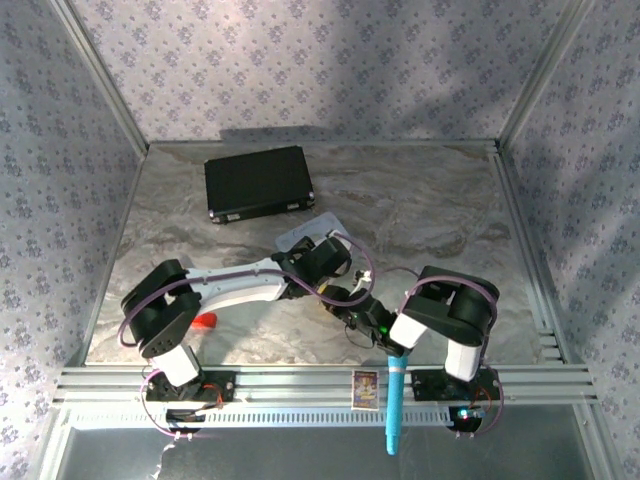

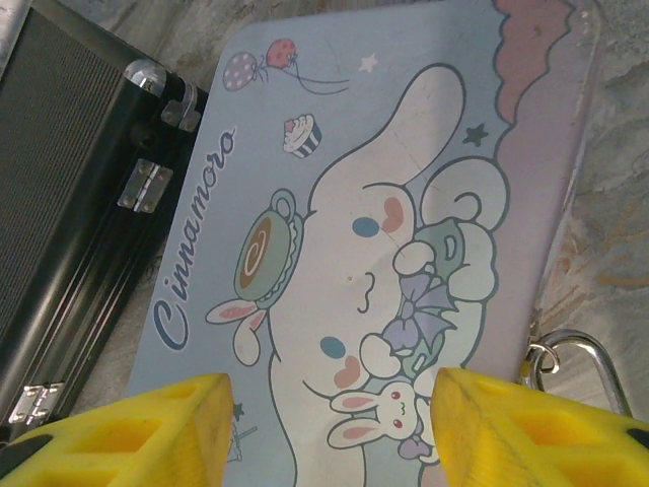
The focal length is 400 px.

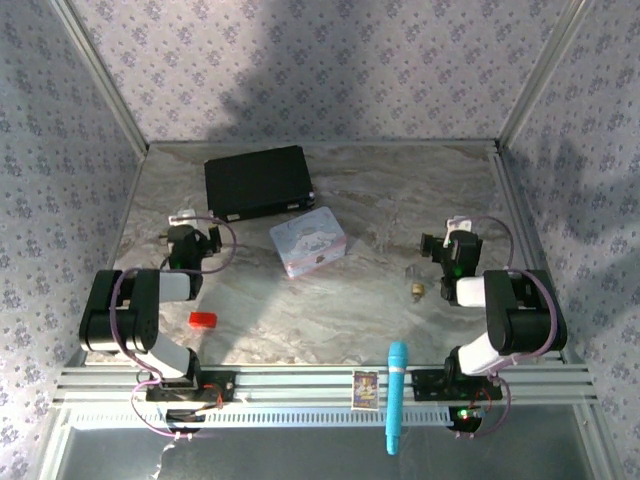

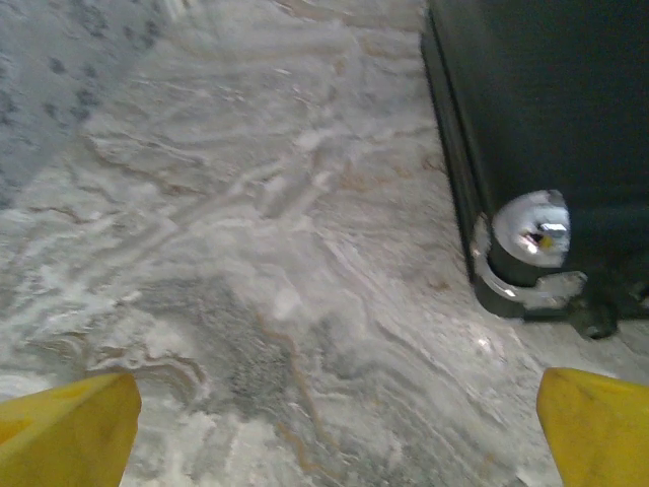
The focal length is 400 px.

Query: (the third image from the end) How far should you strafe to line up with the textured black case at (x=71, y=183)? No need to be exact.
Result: 15 cm left.
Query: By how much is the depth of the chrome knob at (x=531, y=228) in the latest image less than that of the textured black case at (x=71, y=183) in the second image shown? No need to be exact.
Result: 11 cm.
